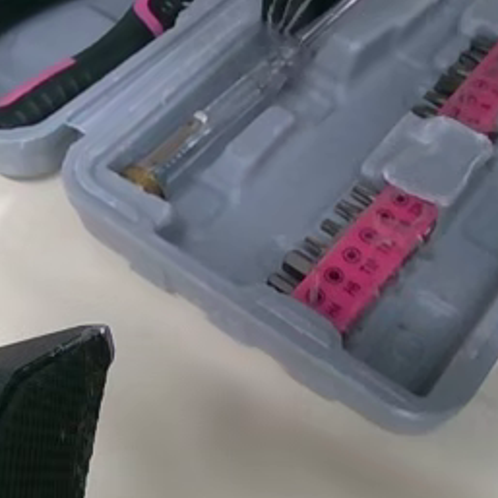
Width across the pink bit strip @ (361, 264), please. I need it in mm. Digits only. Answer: 17
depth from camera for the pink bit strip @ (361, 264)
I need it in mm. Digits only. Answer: 193
